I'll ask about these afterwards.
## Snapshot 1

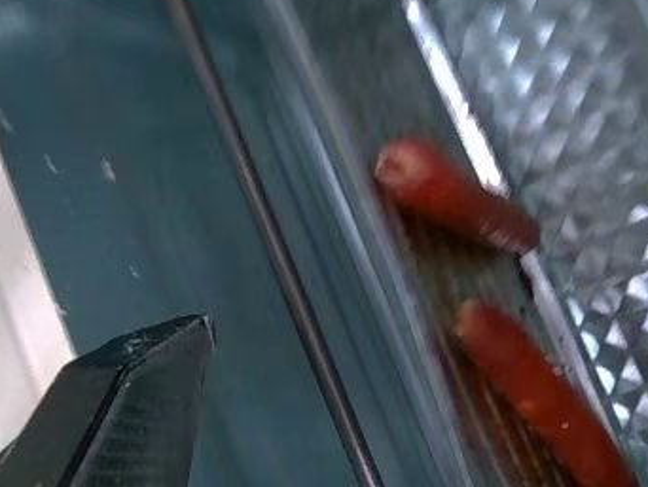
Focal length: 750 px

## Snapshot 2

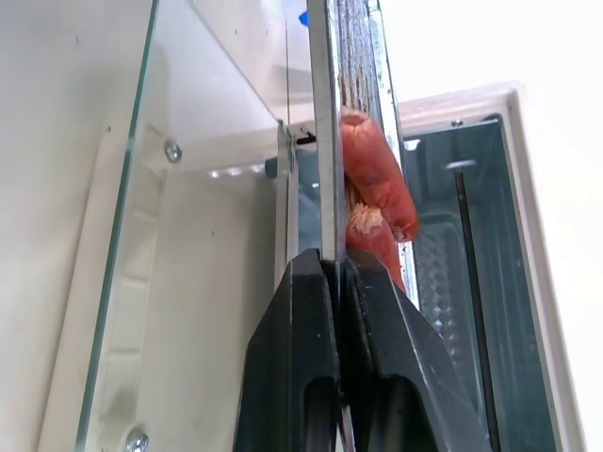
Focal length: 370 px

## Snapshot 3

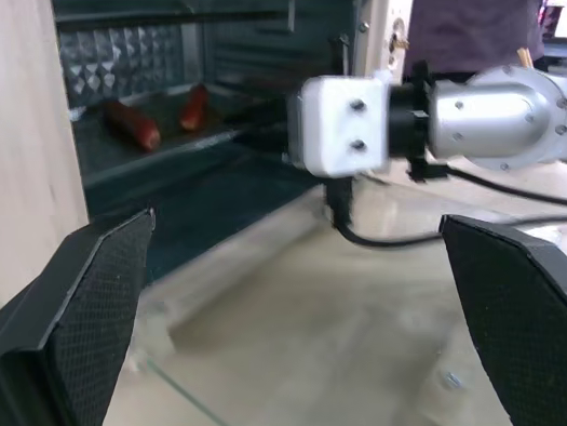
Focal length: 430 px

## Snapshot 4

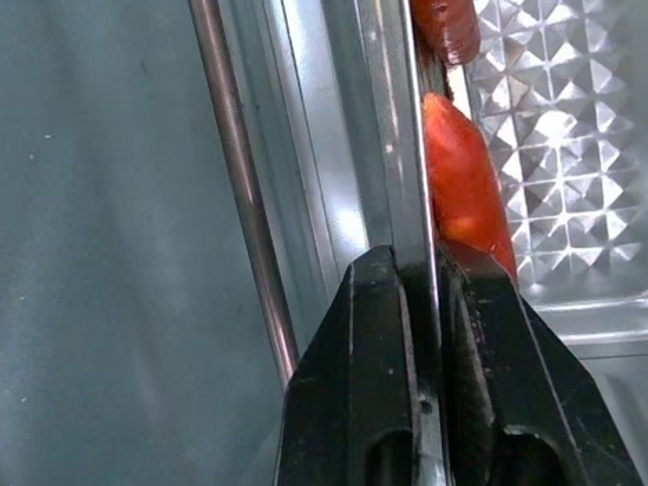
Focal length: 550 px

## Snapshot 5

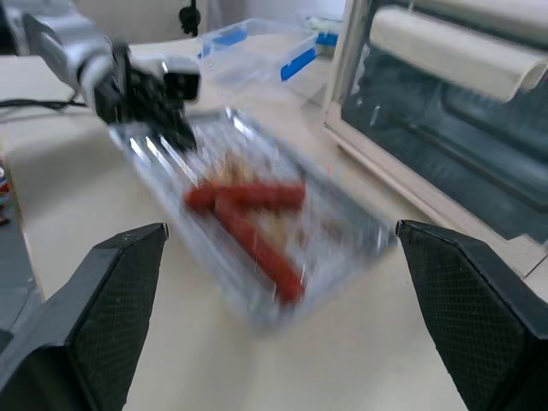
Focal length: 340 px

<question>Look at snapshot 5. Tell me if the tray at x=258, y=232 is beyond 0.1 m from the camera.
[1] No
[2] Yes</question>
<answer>2</answer>
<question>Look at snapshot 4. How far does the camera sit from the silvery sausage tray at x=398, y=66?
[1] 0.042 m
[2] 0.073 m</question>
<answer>2</answer>
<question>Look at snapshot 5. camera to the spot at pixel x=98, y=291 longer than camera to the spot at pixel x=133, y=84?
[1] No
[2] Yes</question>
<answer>1</answer>
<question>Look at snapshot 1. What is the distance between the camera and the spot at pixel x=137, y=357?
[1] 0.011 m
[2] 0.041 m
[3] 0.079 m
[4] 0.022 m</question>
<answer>3</answer>
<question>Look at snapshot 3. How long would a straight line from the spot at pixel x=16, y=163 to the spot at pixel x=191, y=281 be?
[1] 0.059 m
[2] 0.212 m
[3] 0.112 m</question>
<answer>3</answer>
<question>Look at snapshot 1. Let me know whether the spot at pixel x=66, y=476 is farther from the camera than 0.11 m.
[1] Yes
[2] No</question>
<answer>2</answer>
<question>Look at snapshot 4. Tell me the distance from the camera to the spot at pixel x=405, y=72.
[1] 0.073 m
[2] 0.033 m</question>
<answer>1</answer>
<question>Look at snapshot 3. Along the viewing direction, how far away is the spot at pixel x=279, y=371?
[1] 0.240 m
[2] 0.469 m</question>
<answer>1</answer>
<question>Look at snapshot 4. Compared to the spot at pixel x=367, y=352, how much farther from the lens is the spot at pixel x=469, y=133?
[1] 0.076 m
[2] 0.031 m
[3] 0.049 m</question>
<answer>3</answer>
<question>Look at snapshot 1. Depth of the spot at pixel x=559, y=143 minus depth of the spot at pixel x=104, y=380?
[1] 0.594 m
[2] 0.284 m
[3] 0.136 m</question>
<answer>2</answer>
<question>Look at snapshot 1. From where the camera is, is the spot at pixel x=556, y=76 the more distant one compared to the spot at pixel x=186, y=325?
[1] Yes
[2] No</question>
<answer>1</answer>
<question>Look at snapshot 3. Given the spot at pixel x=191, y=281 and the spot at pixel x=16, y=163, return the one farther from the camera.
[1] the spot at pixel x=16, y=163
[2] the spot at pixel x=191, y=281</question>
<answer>2</answer>
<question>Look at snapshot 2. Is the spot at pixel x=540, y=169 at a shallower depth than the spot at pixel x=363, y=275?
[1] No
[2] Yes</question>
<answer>1</answer>
